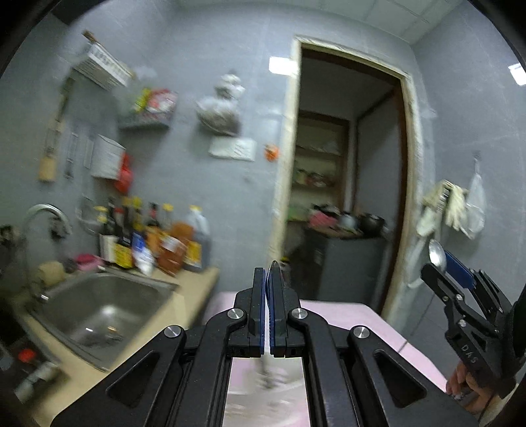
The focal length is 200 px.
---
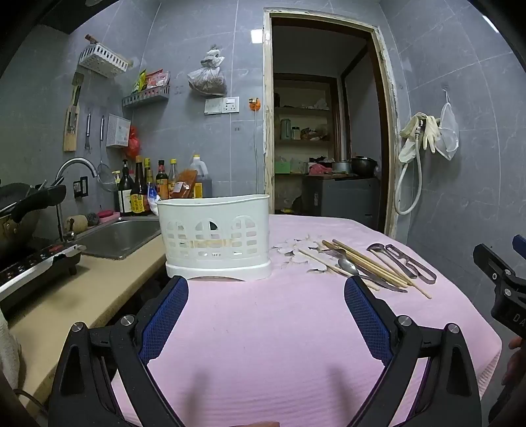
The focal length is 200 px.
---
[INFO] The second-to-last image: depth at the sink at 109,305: 52.8 centimetres.
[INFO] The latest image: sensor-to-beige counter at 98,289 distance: 23.1 centimetres.
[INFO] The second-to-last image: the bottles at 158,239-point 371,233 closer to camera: The bottles at 158,239.
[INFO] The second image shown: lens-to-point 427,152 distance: 74.9 centimetres.
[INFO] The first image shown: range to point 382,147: 139.3 centimetres.
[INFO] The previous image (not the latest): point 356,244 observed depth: 122.9 centimetres.
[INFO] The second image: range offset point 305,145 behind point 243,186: 120.0 centimetres.
